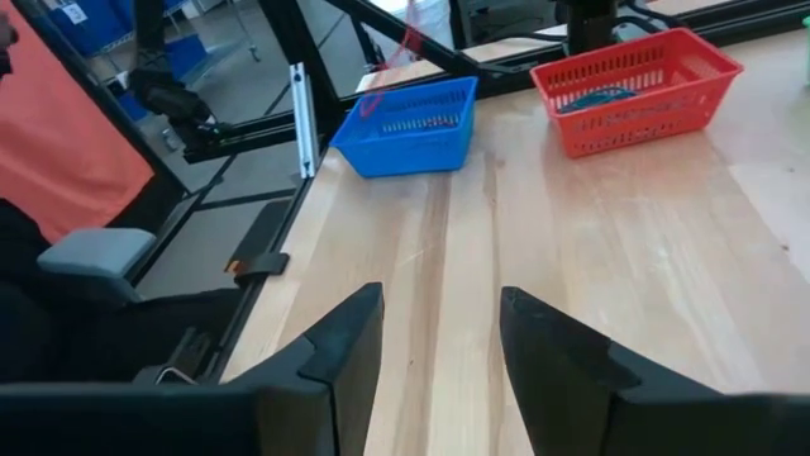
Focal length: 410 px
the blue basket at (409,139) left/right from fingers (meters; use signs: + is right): -0.008
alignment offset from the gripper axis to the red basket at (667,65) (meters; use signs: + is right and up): 0.260, 0.067
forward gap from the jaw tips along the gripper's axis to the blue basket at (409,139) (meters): 0.335
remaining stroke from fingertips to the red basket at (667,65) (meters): 0.361
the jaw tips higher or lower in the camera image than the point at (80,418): higher
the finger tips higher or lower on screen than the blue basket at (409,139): lower
